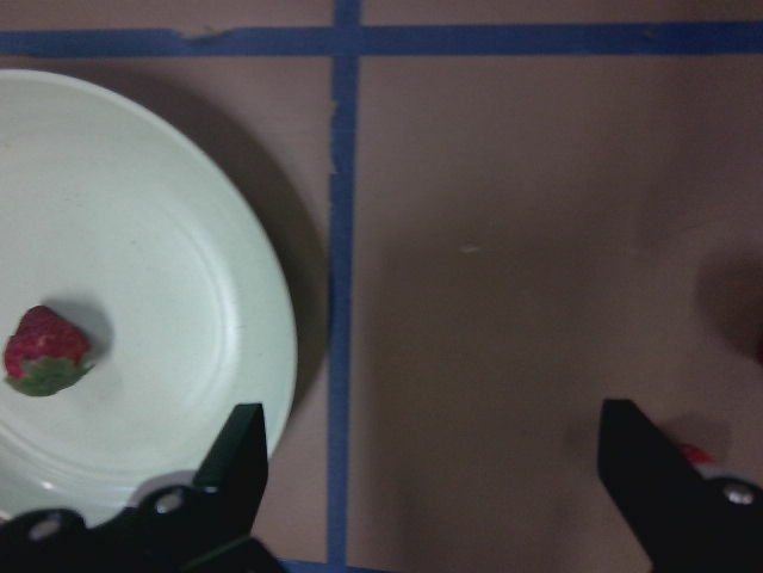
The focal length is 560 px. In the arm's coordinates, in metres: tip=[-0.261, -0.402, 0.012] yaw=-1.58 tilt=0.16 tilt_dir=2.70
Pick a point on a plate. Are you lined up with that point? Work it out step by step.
Plate: at (128, 233)
Where the gripper would land: (433, 360)
Error right in the picture ~ -0.104 m
Error up in the picture ~ 0.044 m
Picture right, in the arm's axes = (cos(yaw), sin(yaw)) = (cos(-1.58), sin(-1.58)) = (-0.009, -1.000)
Picture up, in the arm's axes = (-sin(yaw), cos(yaw)) = (1.000, -0.009)
Move = error right * picture right + error up * picture up = -0.104 * (-0.009, -1.000) + 0.044 * (1.000, -0.009) = (0.045, 0.104) m
New position = tip + move = (-0.261, -0.402) + (0.045, 0.104) = (-0.216, -0.298) m
Length of the move = sqrt(0.045**2 + 0.104**2) = 0.113 m
Lined up (within 0.02 m)? 0.113 >= 0.02, so no
